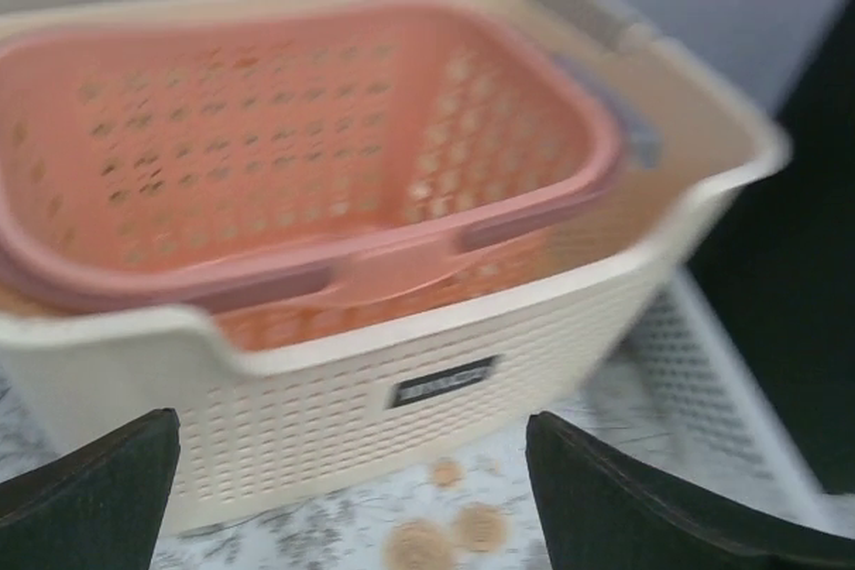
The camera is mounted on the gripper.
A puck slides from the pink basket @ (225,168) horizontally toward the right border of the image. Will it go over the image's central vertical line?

Yes

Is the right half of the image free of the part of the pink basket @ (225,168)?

Yes

